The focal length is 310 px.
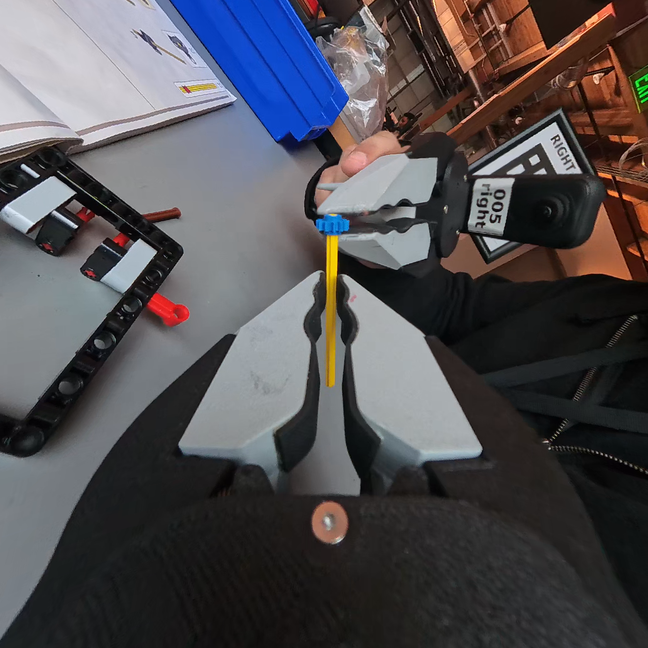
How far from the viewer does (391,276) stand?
1.170 ft

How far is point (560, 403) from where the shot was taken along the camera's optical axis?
23.3 centimetres

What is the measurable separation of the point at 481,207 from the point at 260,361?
0.718 feet

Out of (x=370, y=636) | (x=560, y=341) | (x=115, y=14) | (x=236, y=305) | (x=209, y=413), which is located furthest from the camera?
(x=560, y=341)

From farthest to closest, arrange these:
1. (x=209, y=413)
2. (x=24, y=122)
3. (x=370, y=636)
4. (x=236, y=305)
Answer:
(x=236, y=305), (x=24, y=122), (x=209, y=413), (x=370, y=636)

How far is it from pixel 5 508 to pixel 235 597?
0.082 meters

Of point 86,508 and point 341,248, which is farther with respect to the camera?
point 341,248

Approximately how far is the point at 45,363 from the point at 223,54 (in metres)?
0.430

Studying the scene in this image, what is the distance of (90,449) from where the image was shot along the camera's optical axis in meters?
0.105

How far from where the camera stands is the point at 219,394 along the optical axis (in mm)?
78

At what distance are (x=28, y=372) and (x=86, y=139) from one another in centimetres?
12.3

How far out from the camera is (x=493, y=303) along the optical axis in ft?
1.292

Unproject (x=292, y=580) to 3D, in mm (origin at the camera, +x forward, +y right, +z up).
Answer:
(46, -4, -36)

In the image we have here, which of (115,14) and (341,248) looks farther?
(115,14)

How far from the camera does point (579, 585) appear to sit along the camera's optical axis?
0.047 m

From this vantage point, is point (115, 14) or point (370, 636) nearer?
point (370, 636)

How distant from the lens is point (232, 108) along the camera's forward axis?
1.125 feet

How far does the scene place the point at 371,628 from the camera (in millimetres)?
42

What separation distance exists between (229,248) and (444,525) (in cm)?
20.2

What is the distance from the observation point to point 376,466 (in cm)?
7.5

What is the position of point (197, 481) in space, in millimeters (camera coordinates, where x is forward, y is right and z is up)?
(62, -24, -29)

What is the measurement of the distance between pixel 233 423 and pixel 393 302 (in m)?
0.330

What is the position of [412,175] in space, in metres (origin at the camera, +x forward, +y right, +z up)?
(0.164, 0.049, 0.082)
